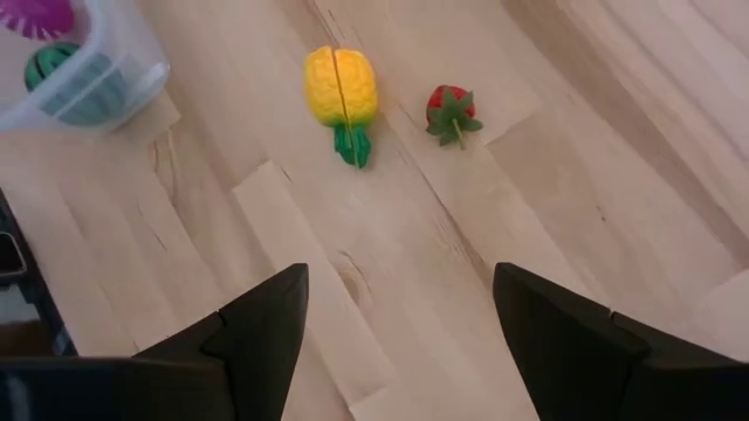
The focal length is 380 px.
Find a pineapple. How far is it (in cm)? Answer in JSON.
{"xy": [342, 88], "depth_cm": 24.4}
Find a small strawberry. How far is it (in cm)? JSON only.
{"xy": [451, 109], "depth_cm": 24.1}
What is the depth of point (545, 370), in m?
0.083
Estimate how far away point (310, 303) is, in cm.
28.5
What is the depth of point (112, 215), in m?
0.328
